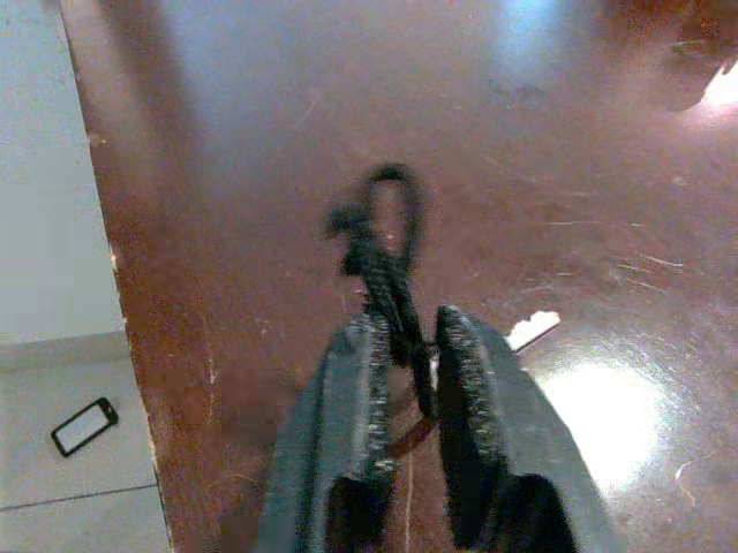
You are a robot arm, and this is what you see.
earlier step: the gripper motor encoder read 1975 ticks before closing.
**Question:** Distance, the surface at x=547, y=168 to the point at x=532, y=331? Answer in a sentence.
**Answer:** The straight-line distance between the surface at x=547, y=168 and the point at x=532, y=331 is 0.093 m.

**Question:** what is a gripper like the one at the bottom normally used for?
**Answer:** it's used for grabbing and picking things up.

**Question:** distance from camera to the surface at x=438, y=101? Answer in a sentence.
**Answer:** The camera sees the surface at x=438, y=101 at a depth of 0.254 m.

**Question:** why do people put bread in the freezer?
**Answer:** freezing it keeps it from going stale or mouldy for longer.

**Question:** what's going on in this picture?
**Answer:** a grey gripper is holding a blurry black cord-like thing with a loop over a scratched, shiny reddish-brown surface, with a pale tiled floor off to the left.

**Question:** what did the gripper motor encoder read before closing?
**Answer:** it read 1975 ticks.

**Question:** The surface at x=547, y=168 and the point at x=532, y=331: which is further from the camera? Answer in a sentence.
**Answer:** Of the surface at x=547, y=168 and the point at x=532, y=331, the one with the larger depth is the surface at x=547, y=168.

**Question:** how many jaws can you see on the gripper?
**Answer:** two jaws

